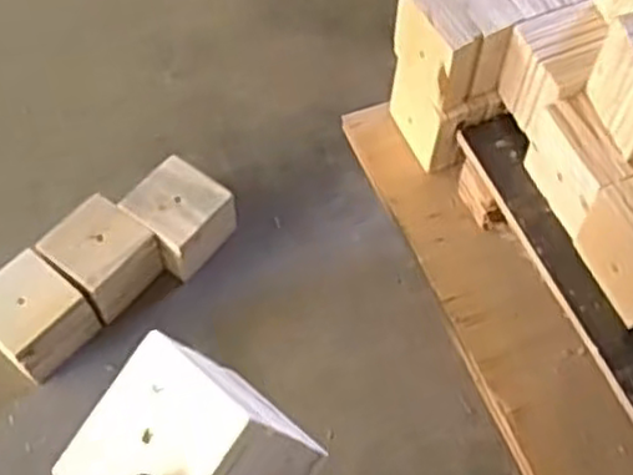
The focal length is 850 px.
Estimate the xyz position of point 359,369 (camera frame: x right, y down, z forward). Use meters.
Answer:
(0.048, 0.145, 0.938)

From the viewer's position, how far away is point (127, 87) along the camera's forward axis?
115.9 centimetres

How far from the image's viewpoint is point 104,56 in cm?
121.1

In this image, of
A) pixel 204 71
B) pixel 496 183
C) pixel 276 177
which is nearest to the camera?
pixel 496 183

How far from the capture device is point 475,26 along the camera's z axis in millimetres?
745

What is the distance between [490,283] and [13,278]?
490mm

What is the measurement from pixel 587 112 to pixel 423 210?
0.662 ft

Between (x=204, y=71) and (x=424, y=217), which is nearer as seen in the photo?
(x=424, y=217)

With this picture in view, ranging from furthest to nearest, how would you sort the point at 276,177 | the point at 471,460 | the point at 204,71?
the point at 204,71, the point at 276,177, the point at 471,460

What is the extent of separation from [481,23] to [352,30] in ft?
1.473

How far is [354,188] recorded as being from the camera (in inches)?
41.08

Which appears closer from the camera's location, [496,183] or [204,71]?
[496,183]

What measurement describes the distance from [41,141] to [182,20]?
0.959 feet

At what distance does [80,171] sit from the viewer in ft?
3.479

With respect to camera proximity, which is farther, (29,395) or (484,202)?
(29,395)

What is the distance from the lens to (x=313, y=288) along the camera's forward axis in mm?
987

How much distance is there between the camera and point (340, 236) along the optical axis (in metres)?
1.017

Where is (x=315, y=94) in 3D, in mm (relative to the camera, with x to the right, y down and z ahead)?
(-1, -191, 1127)

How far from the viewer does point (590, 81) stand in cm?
70.7

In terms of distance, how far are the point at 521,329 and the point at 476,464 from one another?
7.18 inches

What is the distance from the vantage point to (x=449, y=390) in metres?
0.921

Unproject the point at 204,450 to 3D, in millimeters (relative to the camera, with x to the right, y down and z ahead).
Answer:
(-53, 101, 411)

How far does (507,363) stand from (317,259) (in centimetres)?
30.5
